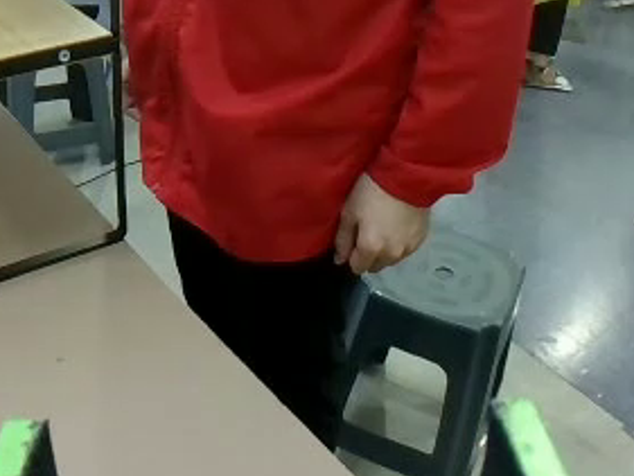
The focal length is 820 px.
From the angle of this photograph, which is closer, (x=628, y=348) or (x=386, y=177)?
(x=386, y=177)

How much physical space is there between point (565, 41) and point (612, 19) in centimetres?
63.4

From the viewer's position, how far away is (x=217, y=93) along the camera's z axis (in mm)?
717

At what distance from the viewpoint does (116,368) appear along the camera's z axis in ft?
1.586

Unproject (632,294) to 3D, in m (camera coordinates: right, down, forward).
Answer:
(0.850, 0.156, 2.075)

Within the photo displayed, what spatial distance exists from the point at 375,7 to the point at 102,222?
281 millimetres

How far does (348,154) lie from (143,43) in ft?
0.782

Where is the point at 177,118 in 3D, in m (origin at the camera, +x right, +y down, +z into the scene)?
(-0.137, -0.118, 0.786)

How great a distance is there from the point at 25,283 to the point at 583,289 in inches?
70.33

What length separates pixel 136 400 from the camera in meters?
0.463

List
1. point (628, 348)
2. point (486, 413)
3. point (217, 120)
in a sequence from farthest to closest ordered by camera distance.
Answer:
point (628, 348), point (486, 413), point (217, 120)

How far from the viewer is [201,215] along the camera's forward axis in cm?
79.4

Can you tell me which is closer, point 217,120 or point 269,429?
point 269,429

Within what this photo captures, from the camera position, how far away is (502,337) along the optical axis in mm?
1314

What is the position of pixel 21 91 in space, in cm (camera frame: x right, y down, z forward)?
(-84.2, -41.8, 219.1)

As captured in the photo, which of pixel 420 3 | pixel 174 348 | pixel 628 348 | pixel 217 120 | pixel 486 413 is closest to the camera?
pixel 174 348

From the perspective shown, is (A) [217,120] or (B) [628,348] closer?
(A) [217,120]

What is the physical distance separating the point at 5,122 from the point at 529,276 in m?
1.640

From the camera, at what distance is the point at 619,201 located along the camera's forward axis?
2466 mm

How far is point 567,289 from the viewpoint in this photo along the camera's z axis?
206.7 cm

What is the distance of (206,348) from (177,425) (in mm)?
67

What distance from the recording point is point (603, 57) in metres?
3.545

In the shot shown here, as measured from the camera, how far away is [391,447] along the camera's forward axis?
1.448m
